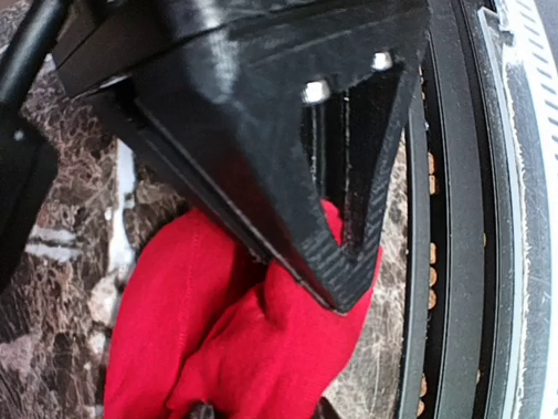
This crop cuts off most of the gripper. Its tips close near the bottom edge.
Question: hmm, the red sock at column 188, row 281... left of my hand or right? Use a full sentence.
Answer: To grasp the red sock at column 188, row 281, the jaws have to slide left.

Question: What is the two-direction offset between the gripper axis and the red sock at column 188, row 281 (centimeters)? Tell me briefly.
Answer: You'd move 1.9 cm to the left and 2.8 cm up.

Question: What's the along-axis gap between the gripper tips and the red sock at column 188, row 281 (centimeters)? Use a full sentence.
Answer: Projected onto the approach axis, the distance from the fingertips to the red sock at column 188, row 281 comes to 2.0 cm.

